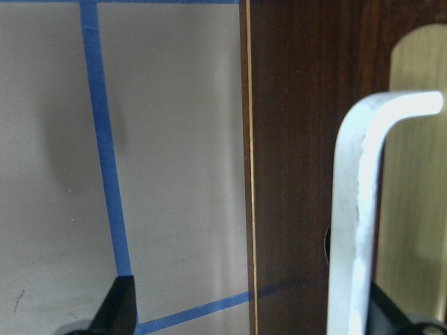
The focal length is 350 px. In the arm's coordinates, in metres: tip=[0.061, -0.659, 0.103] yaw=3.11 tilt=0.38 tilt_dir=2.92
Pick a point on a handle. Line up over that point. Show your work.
Handle: at (354, 200)
Going straight down, the gripper lands at: (175, 210)
Offset right in the image ≈ 0.024 m
Offset up in the image ≈ 0.049 m
Image right, in the arm's axes = (cos(yaw), sin(yaw)) = (cos(3.11), sin(3.11)) = (-1.000, 0.032)
Image up, in the arm's axes = (-sin(yaw), cos(yaw)) = (-0.032, -1.000)
Move = offset right × image right + offset up × image up = 0.024 × (-1.000, 0.032) + 0.049 × (-0.032, -1.000) = (-0.026, -0.048) m
Target = tip + move = (0.061, -0.659) + (-0.026, -0.048) = (0.035, -0.707) m
Length of the move = √((-0.026)² + (-0.048)²) = 0.055 m
Already lined up (within 0.02 m)? 0.055 ≥ 0.02, so no
